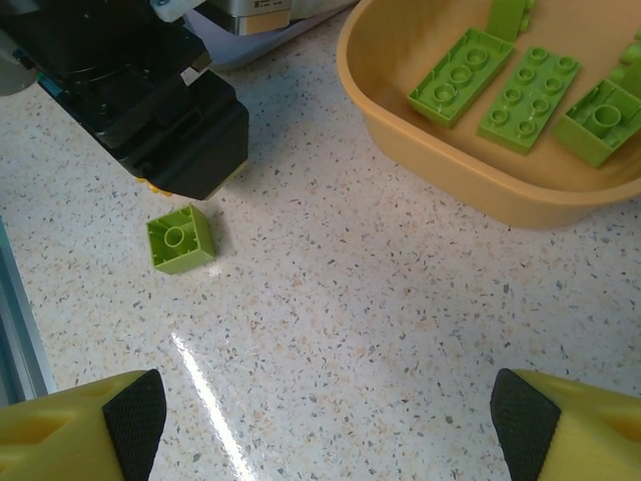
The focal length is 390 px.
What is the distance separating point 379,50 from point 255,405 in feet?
0.707

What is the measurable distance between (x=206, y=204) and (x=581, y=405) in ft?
0.775

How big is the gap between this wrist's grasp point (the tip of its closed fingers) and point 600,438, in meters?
0.053

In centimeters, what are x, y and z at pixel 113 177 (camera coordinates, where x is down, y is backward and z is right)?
(-4.9, -28.6, -15.3)

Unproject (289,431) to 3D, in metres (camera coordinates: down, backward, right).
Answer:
(0.100, -0.209, -0.017)

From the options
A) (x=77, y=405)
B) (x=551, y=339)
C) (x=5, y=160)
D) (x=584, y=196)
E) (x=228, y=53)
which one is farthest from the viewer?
(x=5, y=160)

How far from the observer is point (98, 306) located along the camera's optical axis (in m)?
0.256

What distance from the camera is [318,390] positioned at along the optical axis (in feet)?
0.696

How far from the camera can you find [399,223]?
0.232 metres

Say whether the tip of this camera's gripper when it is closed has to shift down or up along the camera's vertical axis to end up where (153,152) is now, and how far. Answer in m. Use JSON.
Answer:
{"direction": "up", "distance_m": 0.077}

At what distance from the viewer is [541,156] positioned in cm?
22.2

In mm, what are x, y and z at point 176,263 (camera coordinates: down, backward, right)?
(11, -235, -87)

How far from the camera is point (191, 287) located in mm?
246

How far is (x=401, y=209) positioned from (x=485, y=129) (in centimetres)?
6.6

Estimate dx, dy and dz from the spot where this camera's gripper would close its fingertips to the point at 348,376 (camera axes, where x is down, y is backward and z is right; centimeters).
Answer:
(3.6, -11.8, 1.3)

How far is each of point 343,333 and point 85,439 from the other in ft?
0.538

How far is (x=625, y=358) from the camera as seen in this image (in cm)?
18.8

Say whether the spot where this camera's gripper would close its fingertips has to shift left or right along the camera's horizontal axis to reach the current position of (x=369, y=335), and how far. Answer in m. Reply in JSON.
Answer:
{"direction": "right", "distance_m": 0.025}

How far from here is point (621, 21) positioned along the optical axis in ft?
0.781

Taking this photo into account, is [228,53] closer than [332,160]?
No

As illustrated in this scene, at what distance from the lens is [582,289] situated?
0.201 metres

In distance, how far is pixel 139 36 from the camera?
0.159 m

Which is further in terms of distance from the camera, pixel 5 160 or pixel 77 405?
pixel 5 160

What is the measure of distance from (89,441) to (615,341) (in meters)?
0.223

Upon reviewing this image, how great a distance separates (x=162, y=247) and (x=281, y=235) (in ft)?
0.240

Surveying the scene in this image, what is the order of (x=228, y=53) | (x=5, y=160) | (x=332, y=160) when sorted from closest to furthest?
(x=332, y=160)
(x=228, y=53)
(x=5, y=160)
